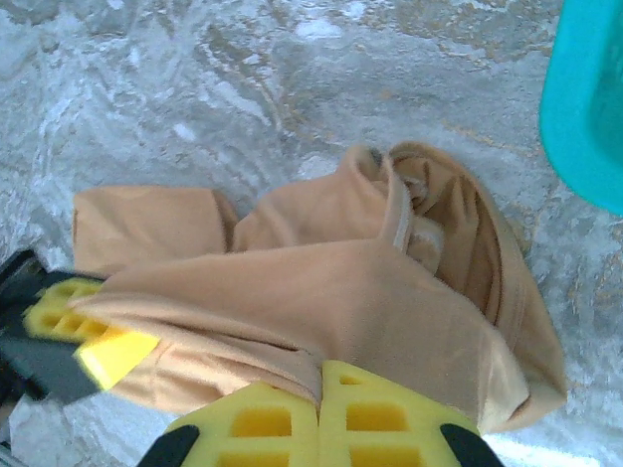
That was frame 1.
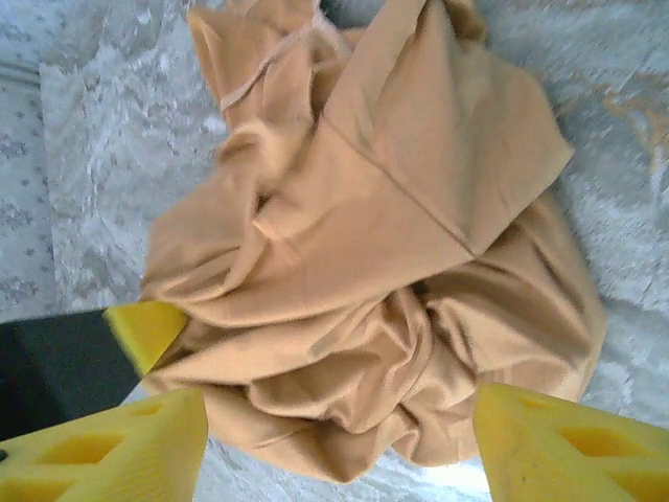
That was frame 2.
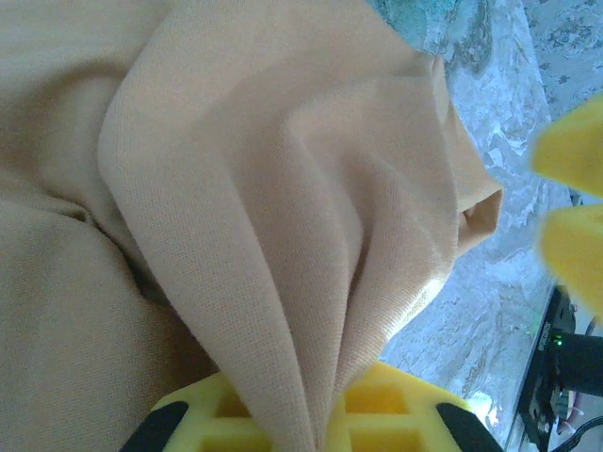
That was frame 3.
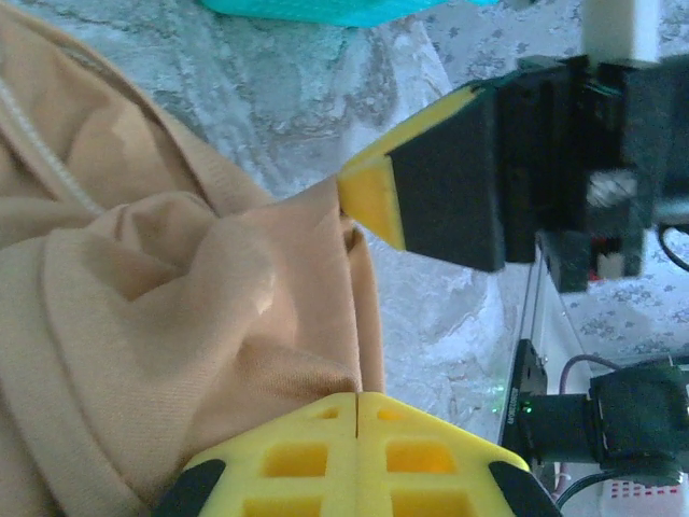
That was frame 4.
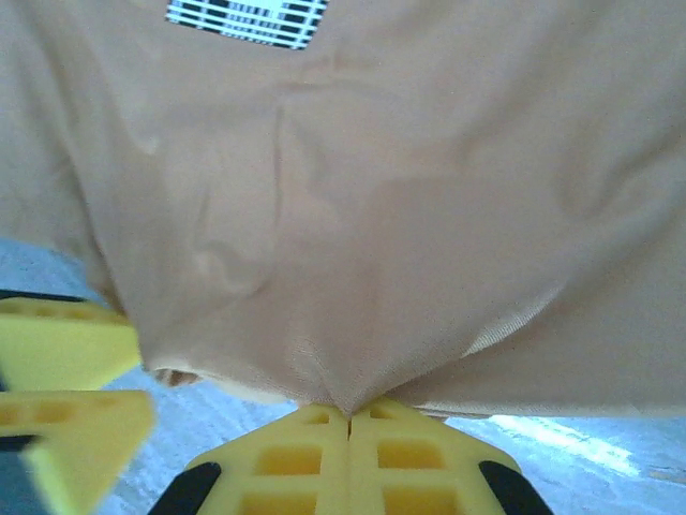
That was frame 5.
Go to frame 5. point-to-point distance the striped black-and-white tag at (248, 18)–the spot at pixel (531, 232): 4.9 inches
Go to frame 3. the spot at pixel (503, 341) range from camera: 13.7 inches
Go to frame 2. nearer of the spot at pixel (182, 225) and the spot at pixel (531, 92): The spot at pixel (531, 92)
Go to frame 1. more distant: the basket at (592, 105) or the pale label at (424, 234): The pale label
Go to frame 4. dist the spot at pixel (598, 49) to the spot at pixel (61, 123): 7.2 inches
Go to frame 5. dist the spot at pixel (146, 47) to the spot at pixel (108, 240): 3.3 inches
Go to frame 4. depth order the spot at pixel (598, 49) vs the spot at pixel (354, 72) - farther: The spot at pixel (354, 72)
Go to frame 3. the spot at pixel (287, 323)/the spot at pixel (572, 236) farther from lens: The spot at pixel (572, 236)
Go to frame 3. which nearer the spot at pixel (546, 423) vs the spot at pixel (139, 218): The spot at pixel (139, 218)
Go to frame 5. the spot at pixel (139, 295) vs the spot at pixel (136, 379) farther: The spot at pixel (136, 379)
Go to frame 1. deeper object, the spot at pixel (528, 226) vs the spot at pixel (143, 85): The spot at pixel (143, 85)
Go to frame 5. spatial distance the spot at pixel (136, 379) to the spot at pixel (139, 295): 2.5 inches
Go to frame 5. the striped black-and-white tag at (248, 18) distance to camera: 6.0 inches
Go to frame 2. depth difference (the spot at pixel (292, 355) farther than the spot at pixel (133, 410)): 4.1 inches
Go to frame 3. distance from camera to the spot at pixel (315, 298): 2.6 inches
